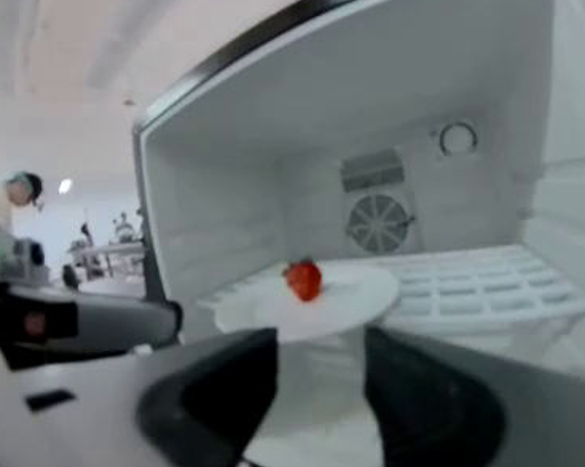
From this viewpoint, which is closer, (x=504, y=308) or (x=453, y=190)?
(x=504, y=308)

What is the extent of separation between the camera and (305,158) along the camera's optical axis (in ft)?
1.183

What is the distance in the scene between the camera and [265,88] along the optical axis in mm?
178

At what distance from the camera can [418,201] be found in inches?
11.15

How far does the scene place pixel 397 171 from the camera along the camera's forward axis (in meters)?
0.291

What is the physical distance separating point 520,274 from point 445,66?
0.617ft

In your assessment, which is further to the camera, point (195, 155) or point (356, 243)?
point (356, 243)

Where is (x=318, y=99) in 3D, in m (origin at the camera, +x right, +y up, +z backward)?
(0.022, 0.127, -0.207)

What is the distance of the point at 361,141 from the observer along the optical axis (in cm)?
30.8

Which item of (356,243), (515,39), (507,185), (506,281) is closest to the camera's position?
(515,39)

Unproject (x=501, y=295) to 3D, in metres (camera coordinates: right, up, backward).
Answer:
(0.147, -0.048, -0.134)

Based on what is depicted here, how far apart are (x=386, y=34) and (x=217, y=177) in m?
0.256

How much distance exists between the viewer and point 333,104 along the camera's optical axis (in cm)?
22.0

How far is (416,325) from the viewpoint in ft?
0.462

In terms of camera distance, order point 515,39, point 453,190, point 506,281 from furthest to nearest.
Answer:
point 453,190 > point 506,281 > point 515,39

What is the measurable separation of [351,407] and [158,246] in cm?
33.3

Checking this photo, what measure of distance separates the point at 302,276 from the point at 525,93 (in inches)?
9.27

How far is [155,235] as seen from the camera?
9.58 inches

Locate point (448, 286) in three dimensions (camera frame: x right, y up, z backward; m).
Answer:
(0.130, -0.046, -0.176)

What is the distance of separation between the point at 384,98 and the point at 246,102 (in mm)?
137

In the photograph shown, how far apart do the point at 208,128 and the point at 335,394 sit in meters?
0.410

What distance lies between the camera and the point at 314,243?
38.1 cm

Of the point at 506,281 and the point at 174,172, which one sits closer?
the point at 506,281
